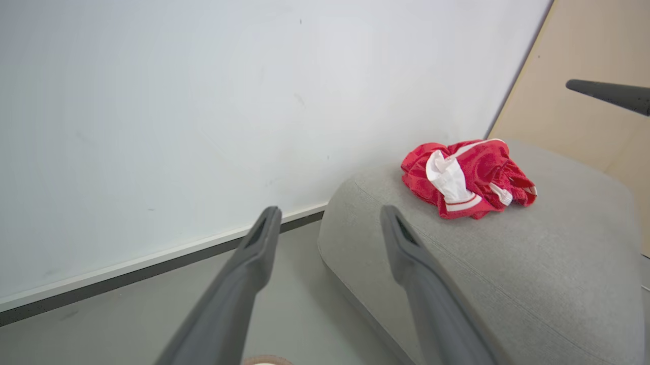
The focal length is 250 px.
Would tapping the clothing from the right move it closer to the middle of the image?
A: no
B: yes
B
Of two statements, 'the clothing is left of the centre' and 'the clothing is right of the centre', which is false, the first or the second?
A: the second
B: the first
B
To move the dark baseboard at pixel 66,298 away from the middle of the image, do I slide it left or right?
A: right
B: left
B
